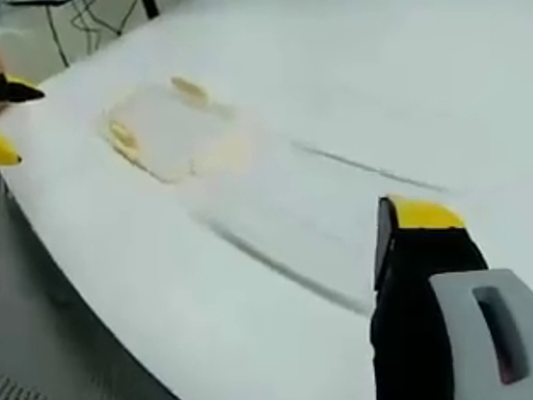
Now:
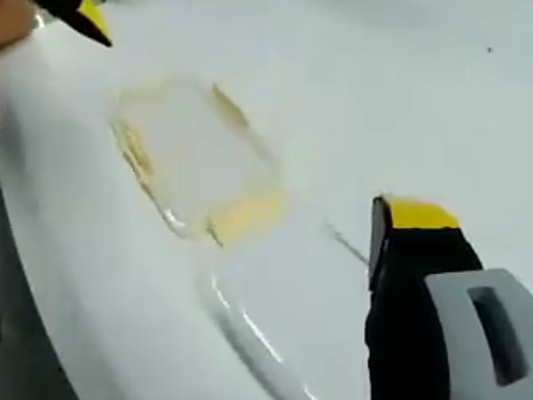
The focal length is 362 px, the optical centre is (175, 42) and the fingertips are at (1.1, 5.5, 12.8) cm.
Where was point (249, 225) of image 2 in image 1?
[225, 161]
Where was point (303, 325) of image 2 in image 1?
[289, 212]
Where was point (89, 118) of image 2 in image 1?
[77, 133]
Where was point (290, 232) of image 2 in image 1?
[258, 155]
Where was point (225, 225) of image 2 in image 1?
[205, 166]
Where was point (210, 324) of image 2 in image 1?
[206, 231]
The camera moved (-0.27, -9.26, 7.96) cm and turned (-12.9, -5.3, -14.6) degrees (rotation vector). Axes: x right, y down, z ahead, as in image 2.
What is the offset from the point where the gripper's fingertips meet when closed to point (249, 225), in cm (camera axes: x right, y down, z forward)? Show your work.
Same point in image 1: (225, 161)
Lens distortion: too large to triangulate
Depth ≈ 24.4 cm
Right of the camera ≈ 5.6 cm
Down from the camera ≈ 13.9 cm
Offset = (right, down, depth) − fingertips = (5.6, 13.9, 24.4) − (1.1, 5.5, 12.8) = (4.5, 8.4, 11.6) cm
Is that point where the fingertips would close? no
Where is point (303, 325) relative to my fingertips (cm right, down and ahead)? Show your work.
Same point in image 1: (289, 212)
Lens distortion: too large to triangulate
Depth ≈ 16.8 cm
Right of the camera ≈ 8.3 cm
Down from the camera ≈ 18.3 cm
Offset = (right, down, depth) − fingertips = (8.3, 18.3, 16.8) − (1.1, 5.5, 12.8) = (7.2, 12.8, 4.0) cm
Is that point where the fingertips would close? no
